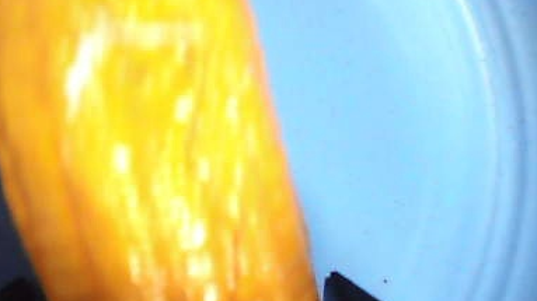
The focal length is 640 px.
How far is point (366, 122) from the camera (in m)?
0.161
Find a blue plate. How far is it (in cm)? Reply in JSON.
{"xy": [450, 84], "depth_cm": 17.4}
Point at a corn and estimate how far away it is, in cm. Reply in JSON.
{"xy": [156, 224], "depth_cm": 8.9}
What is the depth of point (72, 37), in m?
0.086
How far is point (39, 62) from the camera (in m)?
0.087
